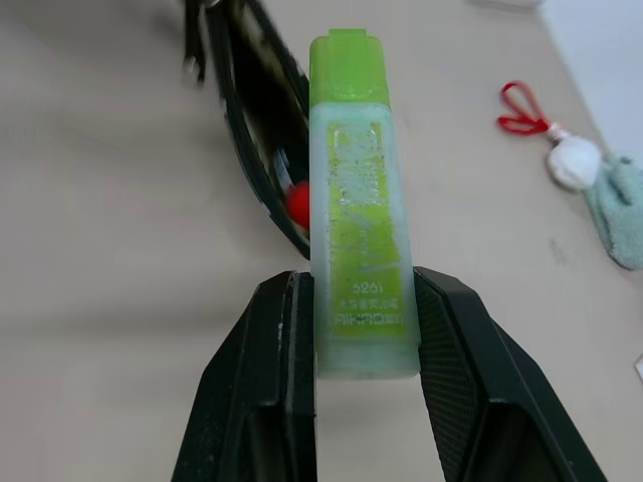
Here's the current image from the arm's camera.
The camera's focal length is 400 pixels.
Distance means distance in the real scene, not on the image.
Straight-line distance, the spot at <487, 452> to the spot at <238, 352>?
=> about 43 mm
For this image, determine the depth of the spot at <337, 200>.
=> about 100 mm
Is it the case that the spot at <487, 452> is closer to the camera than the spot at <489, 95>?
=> yes
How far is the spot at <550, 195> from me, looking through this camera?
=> about 429 mm
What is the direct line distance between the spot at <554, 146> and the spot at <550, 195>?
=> about 85 mm
